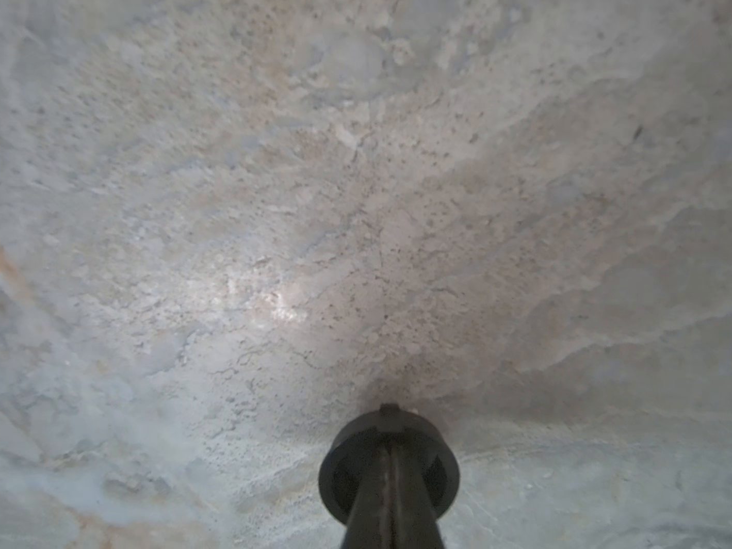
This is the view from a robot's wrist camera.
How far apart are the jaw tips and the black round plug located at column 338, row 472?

1.6 cm

